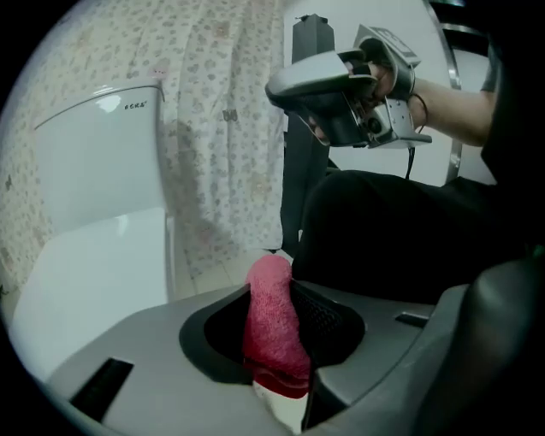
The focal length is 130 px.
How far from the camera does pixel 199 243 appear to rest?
0.517m

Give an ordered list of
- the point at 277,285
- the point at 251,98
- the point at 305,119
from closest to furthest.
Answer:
1. the point at 277,285
2. the point at 305,119
3. the point at 251,98

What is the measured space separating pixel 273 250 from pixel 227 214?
15.00 inches

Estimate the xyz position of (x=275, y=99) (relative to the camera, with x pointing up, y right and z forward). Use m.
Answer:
(0.122, 0.003, 0.104)

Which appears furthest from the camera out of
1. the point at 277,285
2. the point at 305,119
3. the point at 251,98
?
the point at 251,98

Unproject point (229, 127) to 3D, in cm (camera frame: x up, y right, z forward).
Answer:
(36.1, -17.1, 43.8)

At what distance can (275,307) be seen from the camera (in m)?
0.088

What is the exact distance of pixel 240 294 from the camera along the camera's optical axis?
0.091m

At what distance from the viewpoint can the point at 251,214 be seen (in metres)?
0.672

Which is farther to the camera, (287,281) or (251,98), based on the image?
(251,98)

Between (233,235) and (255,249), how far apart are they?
19.2cm

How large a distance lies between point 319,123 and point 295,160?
44.9 centimetres

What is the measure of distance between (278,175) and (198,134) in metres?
0.425

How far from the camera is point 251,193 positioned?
2.059 ft

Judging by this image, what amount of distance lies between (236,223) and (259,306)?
22.63 inches

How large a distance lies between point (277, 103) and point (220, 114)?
0.435 meters

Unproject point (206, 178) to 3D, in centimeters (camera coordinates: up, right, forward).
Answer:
(15.4, -25.5, 45.5)

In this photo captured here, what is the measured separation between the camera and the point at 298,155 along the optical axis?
0.529 metres

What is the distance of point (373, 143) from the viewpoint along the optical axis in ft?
0.380

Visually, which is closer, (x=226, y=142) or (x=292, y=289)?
(x=292, y=289)

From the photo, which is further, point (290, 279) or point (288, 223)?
point (288, 223)

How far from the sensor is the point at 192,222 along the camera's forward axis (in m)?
0.470

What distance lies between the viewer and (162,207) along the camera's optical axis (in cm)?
23.6
